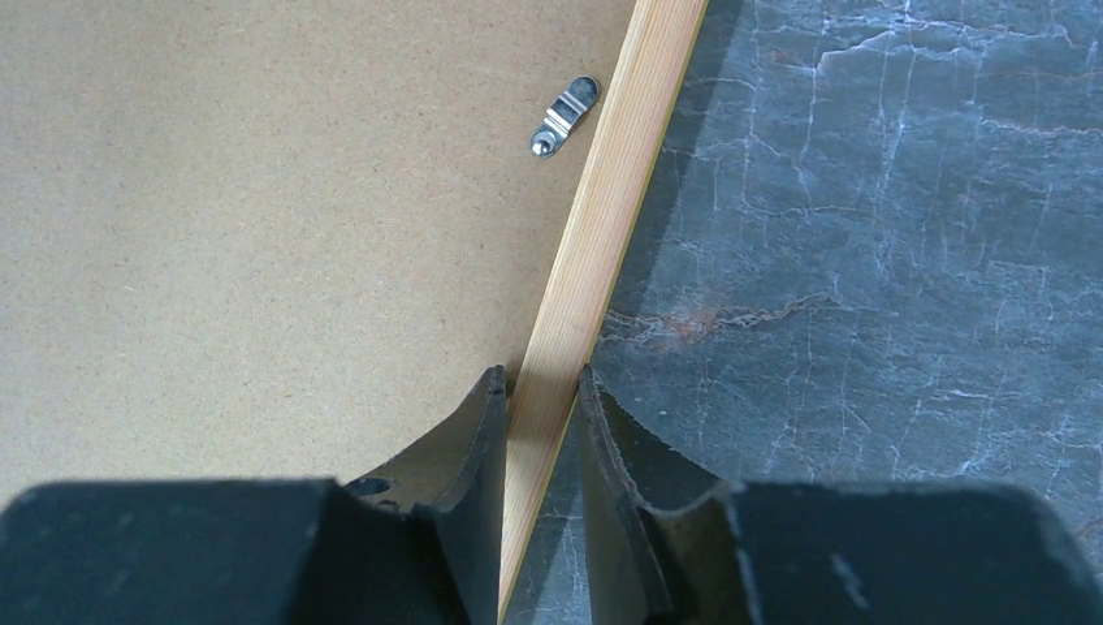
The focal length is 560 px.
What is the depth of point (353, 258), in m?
0.168
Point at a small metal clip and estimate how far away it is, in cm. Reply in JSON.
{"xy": [576, 98], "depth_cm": 14.9}
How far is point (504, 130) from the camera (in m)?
0.157
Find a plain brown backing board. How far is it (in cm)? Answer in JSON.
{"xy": [285, 207], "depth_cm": 16.8}
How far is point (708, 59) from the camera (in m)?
0.147
